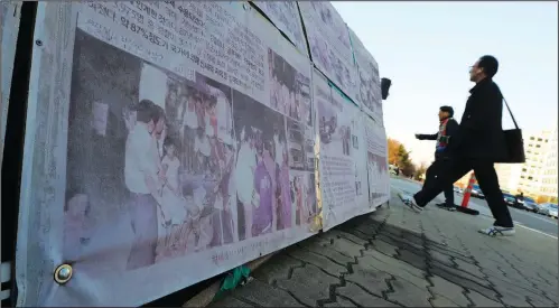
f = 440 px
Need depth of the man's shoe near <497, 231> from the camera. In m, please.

4.07

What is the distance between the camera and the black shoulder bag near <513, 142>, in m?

3.92

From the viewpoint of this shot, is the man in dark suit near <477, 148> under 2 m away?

No

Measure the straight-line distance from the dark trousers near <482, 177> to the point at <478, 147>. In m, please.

0.27

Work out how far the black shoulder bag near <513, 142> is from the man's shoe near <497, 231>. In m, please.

0.83

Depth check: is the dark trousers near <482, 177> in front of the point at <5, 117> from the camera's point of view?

No

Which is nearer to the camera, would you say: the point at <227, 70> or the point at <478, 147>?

point at <227, 70>

